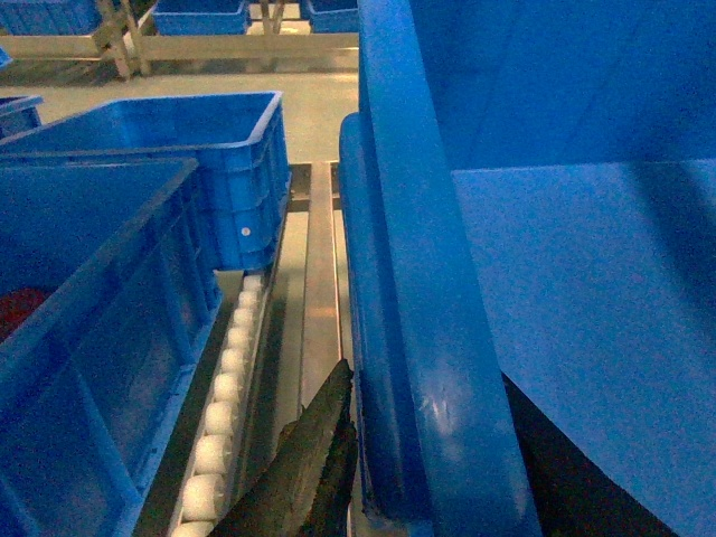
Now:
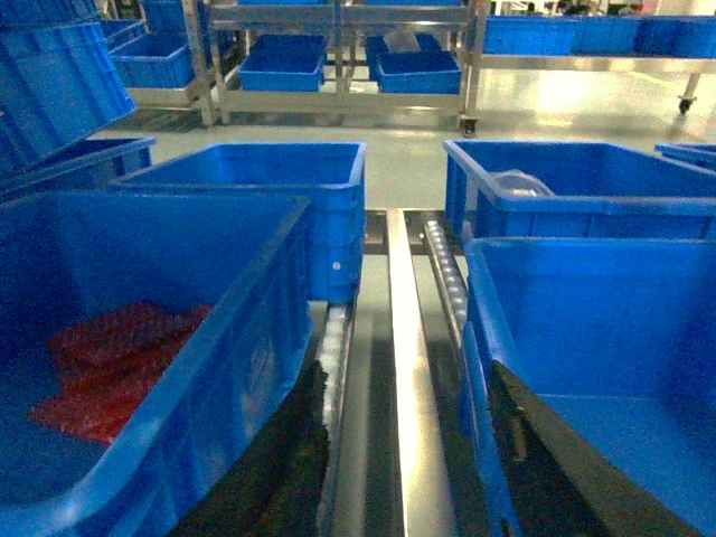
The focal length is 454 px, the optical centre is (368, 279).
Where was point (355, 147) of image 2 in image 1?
[269, 96]
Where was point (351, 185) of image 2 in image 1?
[250, 143]
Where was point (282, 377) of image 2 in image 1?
[181, 361]
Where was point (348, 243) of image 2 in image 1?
[256, 206]
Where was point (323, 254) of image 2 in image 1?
[229, 220]
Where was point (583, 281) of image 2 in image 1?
hidden
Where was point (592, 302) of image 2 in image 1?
hidden
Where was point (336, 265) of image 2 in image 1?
[245, 231]
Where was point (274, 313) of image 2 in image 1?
[153, 297]
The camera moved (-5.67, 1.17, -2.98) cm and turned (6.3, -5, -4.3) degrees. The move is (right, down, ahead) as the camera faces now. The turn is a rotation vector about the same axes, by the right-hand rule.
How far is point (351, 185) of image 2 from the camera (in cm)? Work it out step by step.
Match in image 1: (250, 143)
Lens distortion: small
With the camera's turn undone = (250, 143) rotated by (-6.3, 5, 4.3) degrees = (302, 191)
Disparity in x = 302 − 351 = -49 px
Pixels from centre = 302 − 368 = -66 px
Depth = (focal length × move right − pixels from centre × move ahead) / disparity = (454 × (-5.67) − (-66) × (-2.98)) / (-49) = (-2574.18 − 196.68) / (-49) = -2770.86 / (-49) = 56.5 cm
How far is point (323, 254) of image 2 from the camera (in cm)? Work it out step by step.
Match in image 1: (229, 220)
Lens distortion: small
With the camera's turn undone = (229, 220) rotated by (-6.3, 5, 4.3) degrees = (275, 263)
Disparity in x = 275 − 323 = -48 px
Pixels from centre = 275 − 368 = -93 px
Depth = (focal length × move right − pixels from centre × move ahead) / disparity = (454 × (-5.67) − (-93) × (-2.98)) / (-48) = (-2574.18 − 277.14) / (-48) = -2851.32 / (-48) = 59.4 cm
